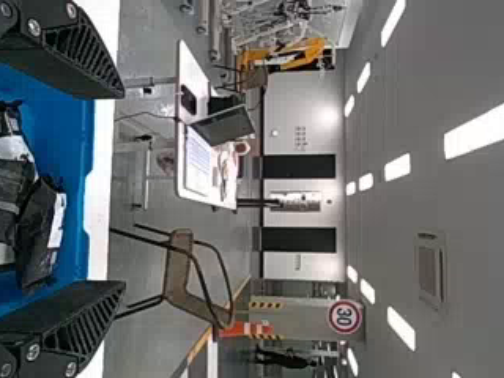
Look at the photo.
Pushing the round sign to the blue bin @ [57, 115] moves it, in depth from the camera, closer
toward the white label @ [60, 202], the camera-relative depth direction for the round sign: closer
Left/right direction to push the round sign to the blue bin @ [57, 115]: left.
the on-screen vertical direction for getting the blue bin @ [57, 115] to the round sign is down
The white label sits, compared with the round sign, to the left in the photo.
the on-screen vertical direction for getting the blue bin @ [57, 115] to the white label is down
